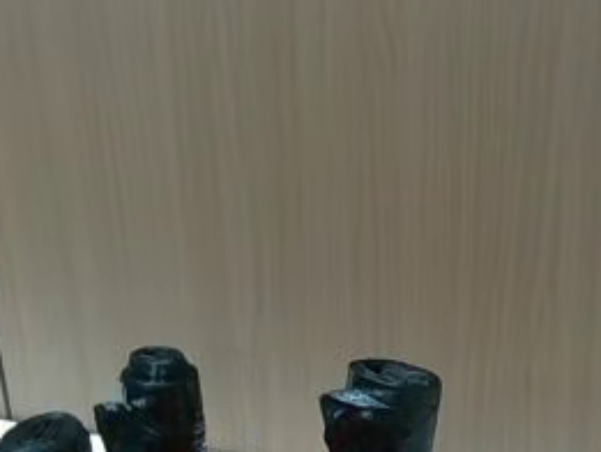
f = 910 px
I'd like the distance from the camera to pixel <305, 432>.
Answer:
Roughly 66.5 cm from the viewpoint.
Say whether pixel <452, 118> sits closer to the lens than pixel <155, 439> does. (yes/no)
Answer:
No
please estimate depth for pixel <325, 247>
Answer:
About 62.5 cm.
